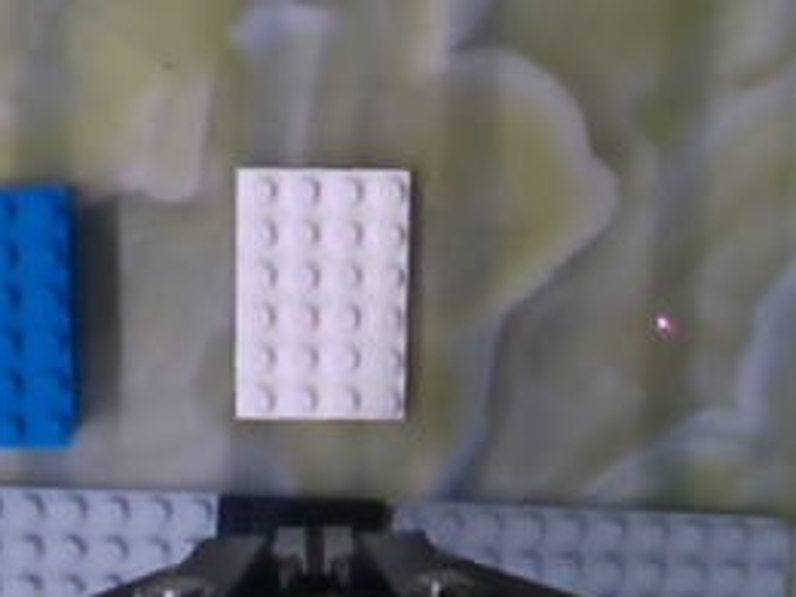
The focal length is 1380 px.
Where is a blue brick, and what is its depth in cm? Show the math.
Pixel: (16, 212)
Opposite edges: (22, 187), (30, 444)
Size in pixels = √((30 − 22)² + (444 − 187)²) = 257 px
Physical size ≈ 4.8 cm
Depth = focal length × physical size ÷ size in pixels = 1380 × 4.8 ÷ 257 = 25.8 cm
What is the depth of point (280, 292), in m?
0.259
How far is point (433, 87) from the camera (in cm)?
25.7
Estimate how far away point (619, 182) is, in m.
0.261
